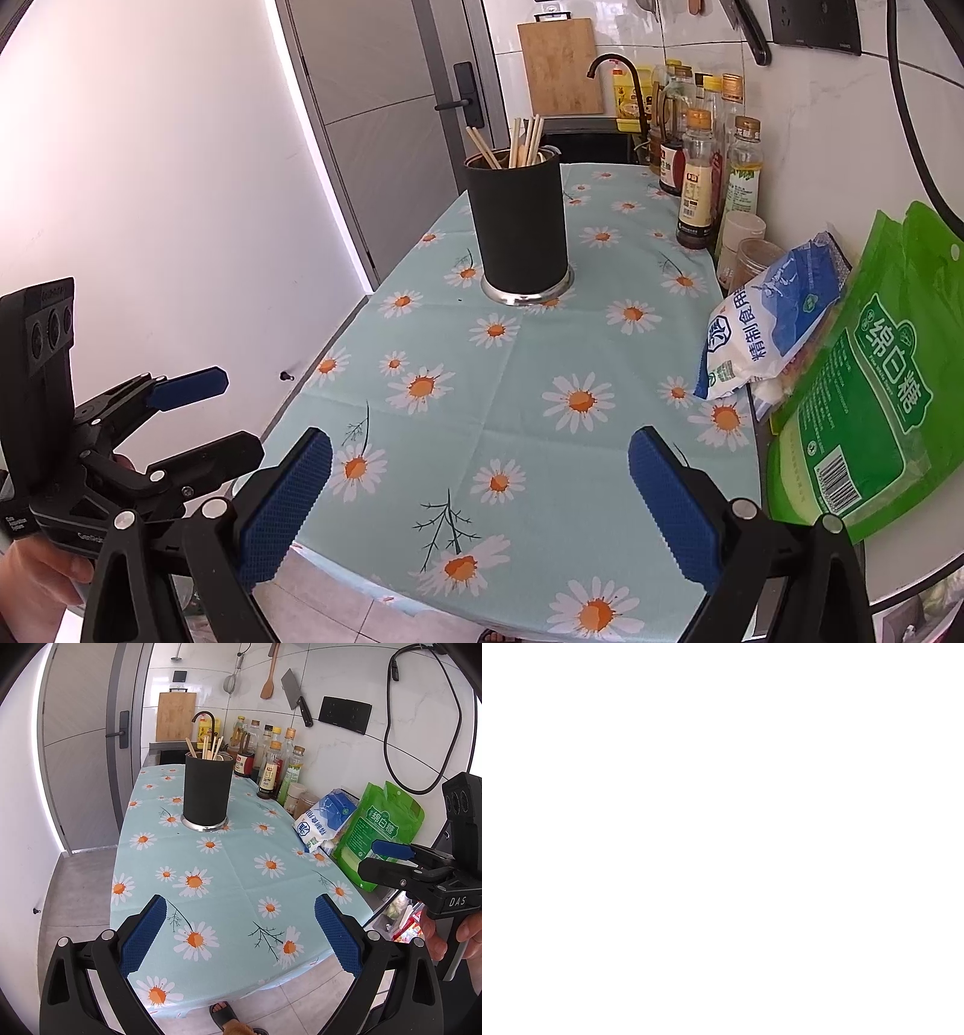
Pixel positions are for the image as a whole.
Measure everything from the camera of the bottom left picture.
[request] Would the black holder at pixel x=208, y=791 make it through a 6 in-wide passage? Yes or no?
[reply] Yes.
[request] Please compare the tap at pixel x=212, y=726 and the bottles at pixel x=271, y=770 and say which is nearer to the camera.
[reply] The bottles, by the look of it.
